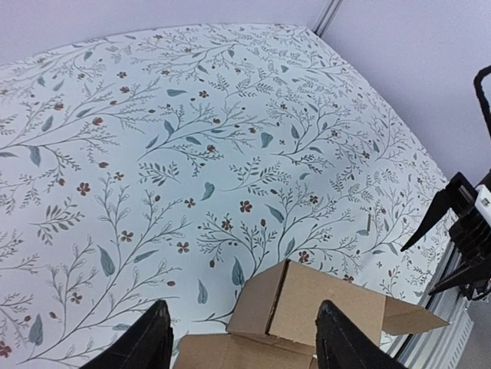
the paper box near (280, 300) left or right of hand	right
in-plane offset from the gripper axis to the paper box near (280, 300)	2.6 centimetres right / 6.5 centimetres down
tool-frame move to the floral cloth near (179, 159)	8.2 centimetres left / 2.6 centimetres down / 24.5 centimetres forward
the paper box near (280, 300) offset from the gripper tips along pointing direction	6.1 centimetres
